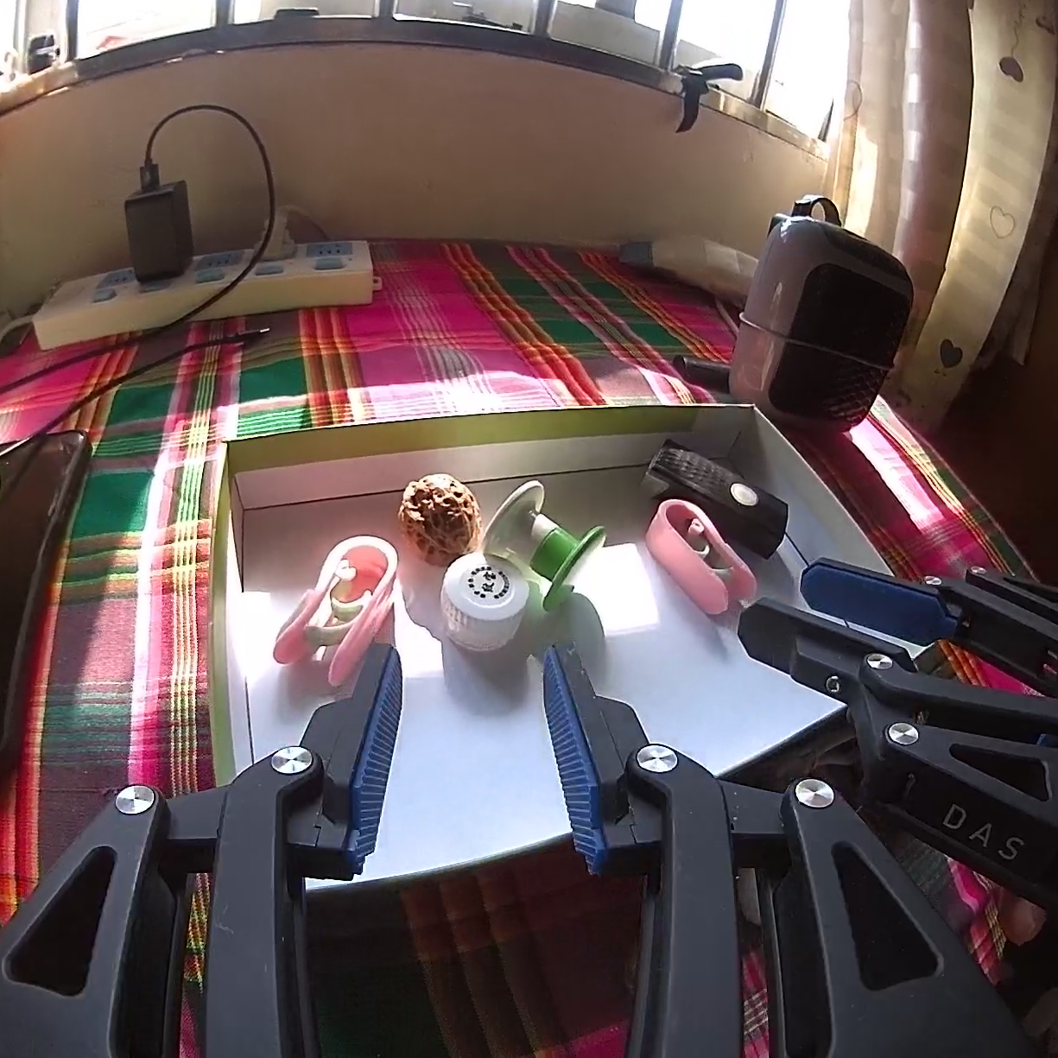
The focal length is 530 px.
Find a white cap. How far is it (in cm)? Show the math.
Pixel: (483, 588)
Endpoints: (484, 554), (484, 650)
Apparent size = 650 - 554 = 96 px
True size ≈ 3.0 cm
Distance from the camera = focal length × true size / apparent size = 530 × 3.0 / 96 = 16.6 cm
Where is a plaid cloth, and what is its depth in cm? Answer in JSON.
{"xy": [516, 954], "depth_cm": 10.6}
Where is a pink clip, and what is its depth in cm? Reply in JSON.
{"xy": [685, 541], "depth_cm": 18.9}
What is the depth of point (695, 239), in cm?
43.2
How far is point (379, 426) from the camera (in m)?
0.188
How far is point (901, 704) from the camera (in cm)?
8.4
